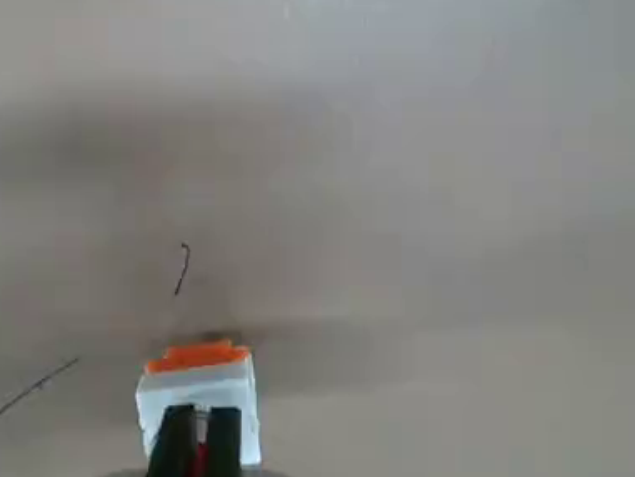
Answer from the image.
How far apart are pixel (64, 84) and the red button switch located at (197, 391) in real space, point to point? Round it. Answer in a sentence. I'd say 0.12 m.
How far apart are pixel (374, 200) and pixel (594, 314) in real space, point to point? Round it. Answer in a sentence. I'd say 0.10 m.
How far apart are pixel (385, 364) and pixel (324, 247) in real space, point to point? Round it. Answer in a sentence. I'd say 0.05 m.
